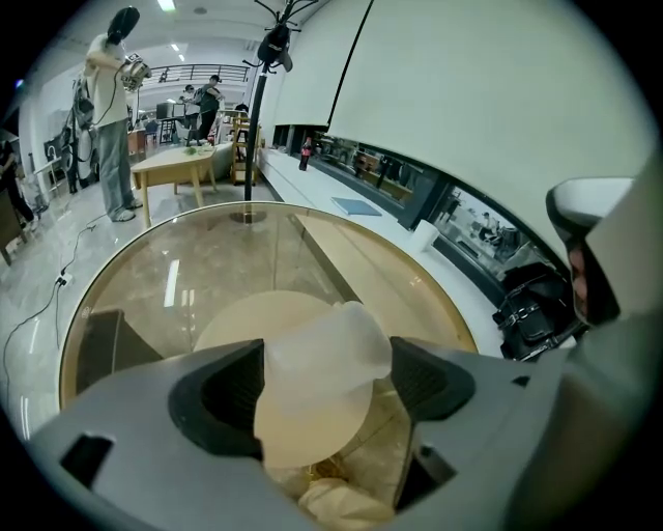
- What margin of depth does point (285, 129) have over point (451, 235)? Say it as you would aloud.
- one hundred twenty-three centimetres
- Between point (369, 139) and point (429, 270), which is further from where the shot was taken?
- point (369, 139)
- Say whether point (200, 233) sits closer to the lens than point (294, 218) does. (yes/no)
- yes
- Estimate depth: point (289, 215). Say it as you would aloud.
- thirty-eight centimetres
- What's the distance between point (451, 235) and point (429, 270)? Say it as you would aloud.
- thirty-nine centimetres
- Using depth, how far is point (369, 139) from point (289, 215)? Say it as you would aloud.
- sixty-seven centimetres
